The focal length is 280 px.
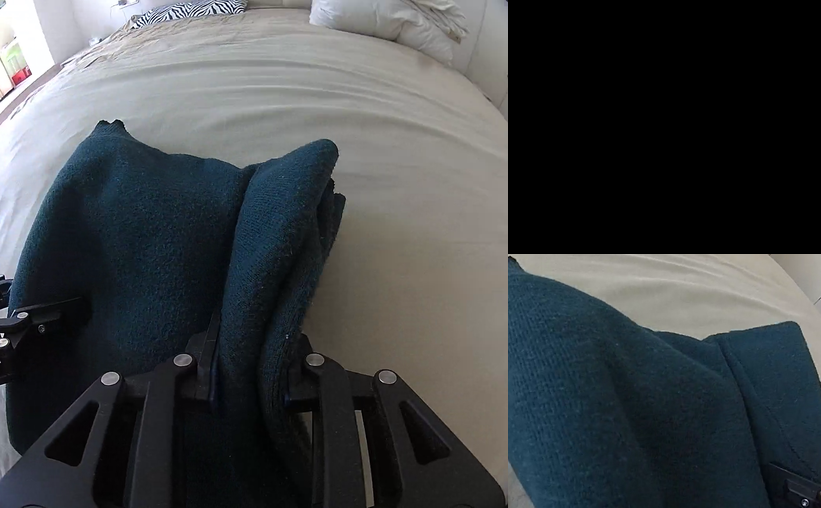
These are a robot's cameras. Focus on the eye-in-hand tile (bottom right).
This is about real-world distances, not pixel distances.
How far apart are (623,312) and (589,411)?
17.7cm

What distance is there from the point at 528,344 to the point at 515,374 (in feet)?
0.04

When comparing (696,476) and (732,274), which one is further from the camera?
(732,274)

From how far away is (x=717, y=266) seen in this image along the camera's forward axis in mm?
477

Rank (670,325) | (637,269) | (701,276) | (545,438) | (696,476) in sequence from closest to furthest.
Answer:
(545,438)
(696,476)
(670,325)
(637,269)
(701,276)

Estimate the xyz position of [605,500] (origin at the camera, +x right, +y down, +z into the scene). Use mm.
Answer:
(-17, 35, 76)

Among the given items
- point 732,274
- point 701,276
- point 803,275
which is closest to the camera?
point 701,276

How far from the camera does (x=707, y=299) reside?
1.149 ft

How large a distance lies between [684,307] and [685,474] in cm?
22.3

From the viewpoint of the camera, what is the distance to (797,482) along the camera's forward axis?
0.15 m

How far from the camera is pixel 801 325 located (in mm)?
547

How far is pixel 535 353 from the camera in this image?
0.294 ft

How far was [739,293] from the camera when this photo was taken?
430 millimetres

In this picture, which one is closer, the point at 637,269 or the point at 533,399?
the point at 533,399

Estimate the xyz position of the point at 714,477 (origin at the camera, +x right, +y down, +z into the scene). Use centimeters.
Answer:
(2.6, 4.6, 13.2)

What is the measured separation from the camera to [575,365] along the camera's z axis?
0.09m

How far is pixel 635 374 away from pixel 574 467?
5.5 centimetres

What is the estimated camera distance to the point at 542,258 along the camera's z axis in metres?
0.25

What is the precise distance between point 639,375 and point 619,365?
1.2cm

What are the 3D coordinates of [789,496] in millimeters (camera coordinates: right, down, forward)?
(79, 65, 150)

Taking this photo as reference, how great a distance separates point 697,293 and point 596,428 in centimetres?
29.8

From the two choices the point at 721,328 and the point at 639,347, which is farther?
the point at 721,328

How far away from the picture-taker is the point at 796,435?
181 millimetres
